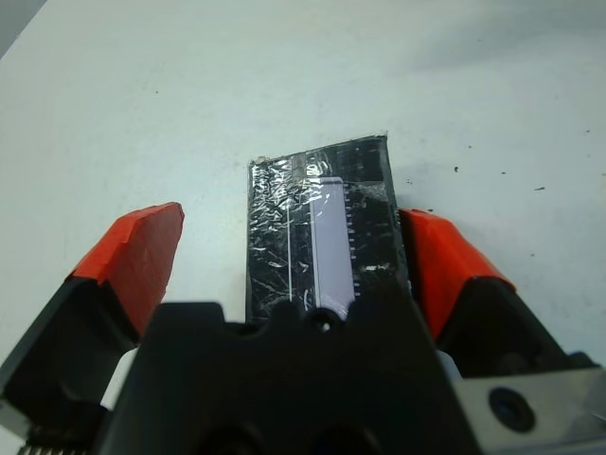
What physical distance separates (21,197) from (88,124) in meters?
0.07

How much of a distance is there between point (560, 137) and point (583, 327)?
0.08 meters

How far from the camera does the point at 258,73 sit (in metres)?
0.19

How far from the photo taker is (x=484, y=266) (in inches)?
3.15

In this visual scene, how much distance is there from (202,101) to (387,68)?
119 millimetres

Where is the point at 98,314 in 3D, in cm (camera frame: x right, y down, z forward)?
(-5.3, 2.1, 8.1)

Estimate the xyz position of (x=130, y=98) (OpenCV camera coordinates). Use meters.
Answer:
(-0.118, -0.107, 0.216)

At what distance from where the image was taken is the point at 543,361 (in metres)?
0.06

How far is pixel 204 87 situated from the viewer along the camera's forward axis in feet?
0.65

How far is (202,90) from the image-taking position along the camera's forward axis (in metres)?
0.20

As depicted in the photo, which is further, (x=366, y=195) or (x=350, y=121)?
(x=350, y=121)

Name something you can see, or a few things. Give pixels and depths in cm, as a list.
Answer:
- lid (322, 228): 10.6 cm

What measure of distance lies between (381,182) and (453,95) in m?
0.08

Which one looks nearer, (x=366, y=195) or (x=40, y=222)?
(x=366, y=195)

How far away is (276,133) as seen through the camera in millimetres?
168

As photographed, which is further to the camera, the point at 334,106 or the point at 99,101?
the point at 99,101

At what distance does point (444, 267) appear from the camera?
0.286ft

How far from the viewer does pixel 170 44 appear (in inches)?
8.82
